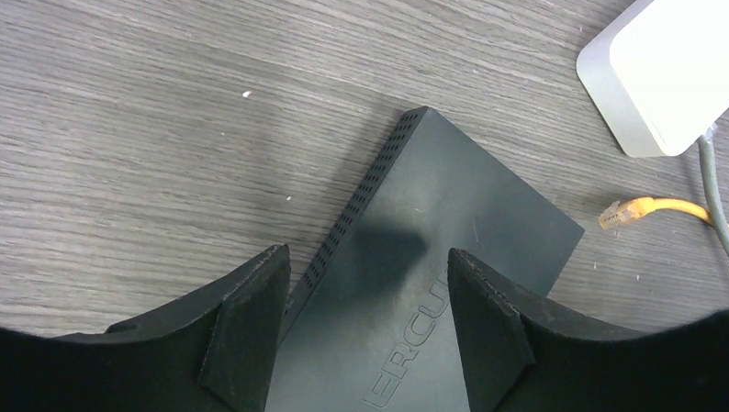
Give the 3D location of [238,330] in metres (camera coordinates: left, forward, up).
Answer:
(0.030, 0.094, -0.030)

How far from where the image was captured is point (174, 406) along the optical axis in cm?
6.5

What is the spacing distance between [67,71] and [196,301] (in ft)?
0.359

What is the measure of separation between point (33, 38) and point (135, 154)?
49 mm

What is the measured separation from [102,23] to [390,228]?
0.129 meters

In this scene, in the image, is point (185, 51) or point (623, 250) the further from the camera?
point (623, 250)

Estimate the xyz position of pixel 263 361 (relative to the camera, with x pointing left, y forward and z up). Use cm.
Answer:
(2.9, 11.5, -4.6)

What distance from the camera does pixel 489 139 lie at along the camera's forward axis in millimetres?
192

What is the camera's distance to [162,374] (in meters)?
0.061

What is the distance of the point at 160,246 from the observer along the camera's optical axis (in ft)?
0.517

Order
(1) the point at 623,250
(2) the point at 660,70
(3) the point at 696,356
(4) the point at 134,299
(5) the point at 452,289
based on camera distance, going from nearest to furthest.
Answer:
(3) the point at 696,356, (5) the point at 452,289, (4) the point at 134,299, (2) the point at 660,70, (1) the point at 623,250

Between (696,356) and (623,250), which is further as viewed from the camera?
(623,250)

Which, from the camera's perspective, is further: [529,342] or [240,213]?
[240,213]

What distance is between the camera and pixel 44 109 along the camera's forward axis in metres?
0.142

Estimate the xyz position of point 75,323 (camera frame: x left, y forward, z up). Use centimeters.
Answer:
(11.1, 15.3, -4.5)

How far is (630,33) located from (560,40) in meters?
0.030

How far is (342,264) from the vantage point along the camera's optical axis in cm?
15.5

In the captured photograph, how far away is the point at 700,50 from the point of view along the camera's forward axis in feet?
0.622

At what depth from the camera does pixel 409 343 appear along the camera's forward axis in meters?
0.167

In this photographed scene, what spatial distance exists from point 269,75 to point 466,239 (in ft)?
0.347

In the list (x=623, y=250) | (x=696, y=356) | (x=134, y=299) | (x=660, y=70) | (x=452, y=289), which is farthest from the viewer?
(x=623, y=250)

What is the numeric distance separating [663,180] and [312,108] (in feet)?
0.679

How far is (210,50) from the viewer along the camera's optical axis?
154 mm
